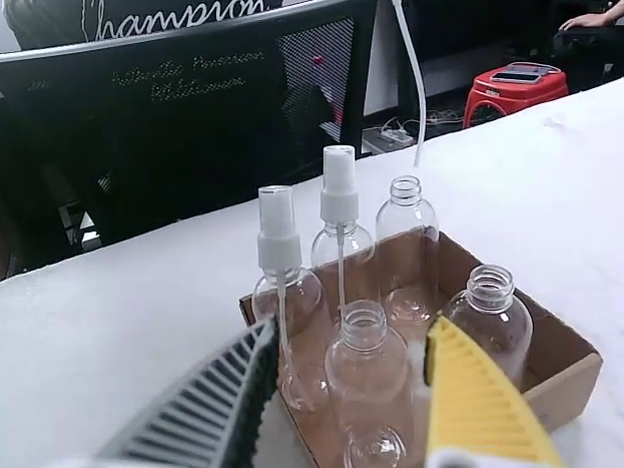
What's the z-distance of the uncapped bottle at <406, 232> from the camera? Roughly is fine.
Close to 28 cm.

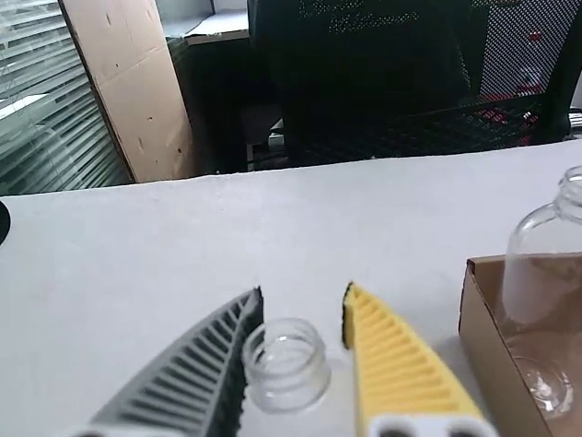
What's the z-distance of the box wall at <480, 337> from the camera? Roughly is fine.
Close to 20 cm.

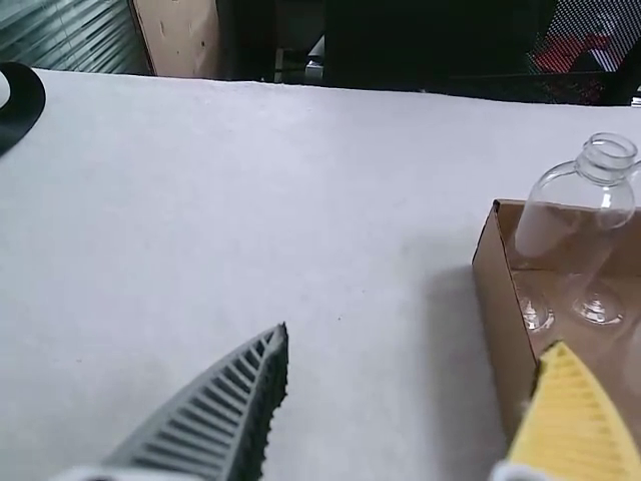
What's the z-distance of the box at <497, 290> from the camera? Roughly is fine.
Close to 27 cm.

